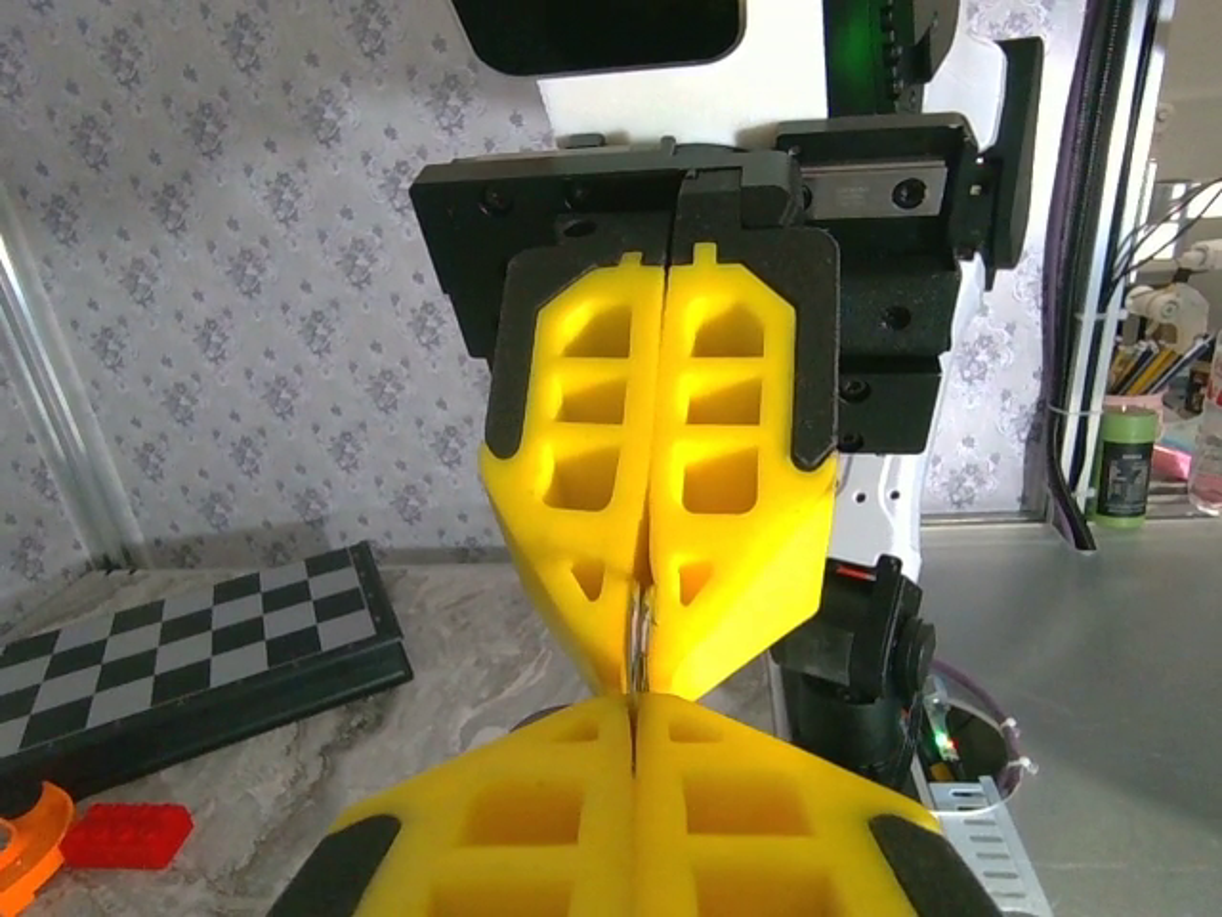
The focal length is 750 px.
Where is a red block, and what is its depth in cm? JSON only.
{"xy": [117, 835], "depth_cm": 45.3}
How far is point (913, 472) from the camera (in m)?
0.416
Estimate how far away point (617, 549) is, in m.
0.101
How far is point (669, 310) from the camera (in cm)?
11.3
